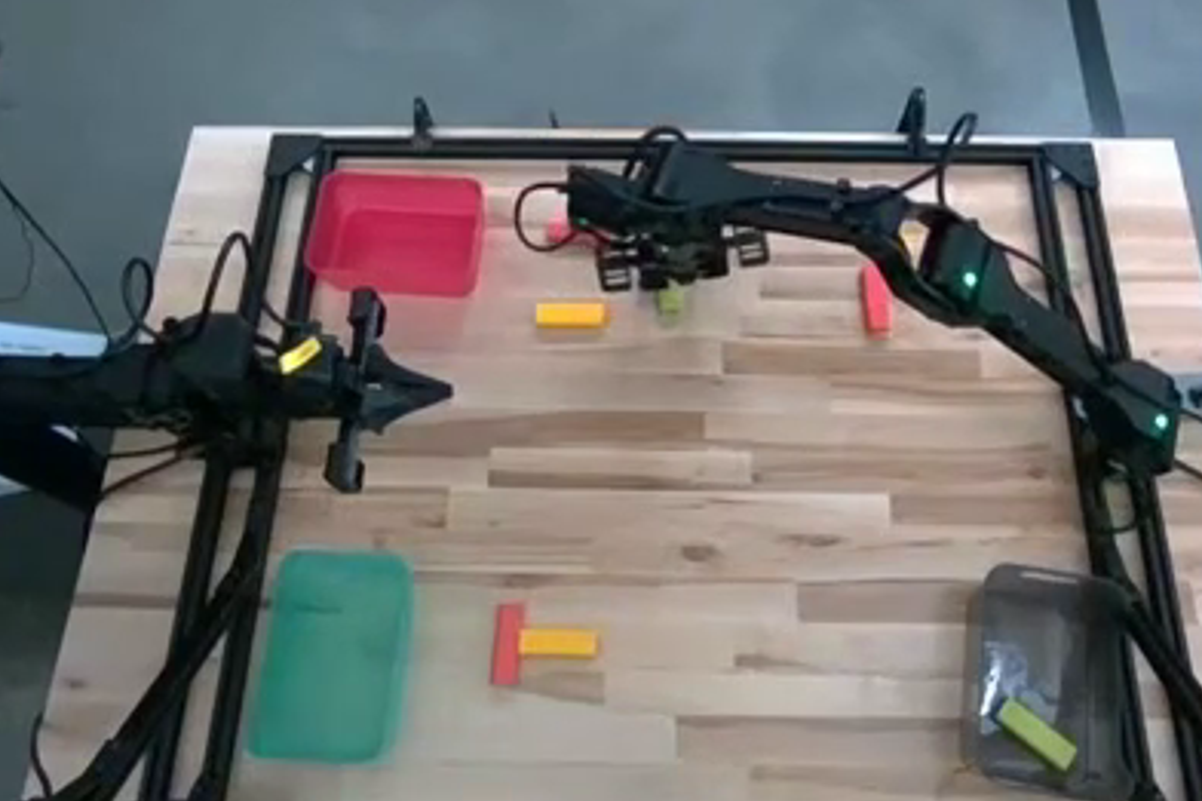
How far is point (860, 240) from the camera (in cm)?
81.0
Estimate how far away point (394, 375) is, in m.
0.873
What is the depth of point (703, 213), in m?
0.861
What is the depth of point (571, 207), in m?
0.947
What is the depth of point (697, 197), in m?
0.854
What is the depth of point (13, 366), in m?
0.870
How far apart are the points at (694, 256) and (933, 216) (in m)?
0.244
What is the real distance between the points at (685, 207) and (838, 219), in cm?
13.4
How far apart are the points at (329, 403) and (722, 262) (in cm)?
43.2
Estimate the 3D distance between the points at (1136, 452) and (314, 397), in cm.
74.9
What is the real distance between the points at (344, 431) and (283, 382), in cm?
6.8
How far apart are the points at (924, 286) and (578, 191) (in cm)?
33.9
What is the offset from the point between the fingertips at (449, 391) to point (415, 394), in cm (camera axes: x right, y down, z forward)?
-2.8, 0.2, -1.2
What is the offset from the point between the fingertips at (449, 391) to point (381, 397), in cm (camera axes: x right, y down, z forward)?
-5.5, 0.4, -2.1
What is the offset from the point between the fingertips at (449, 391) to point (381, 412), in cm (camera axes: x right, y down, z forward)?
-6.2, 2.0, 0.4
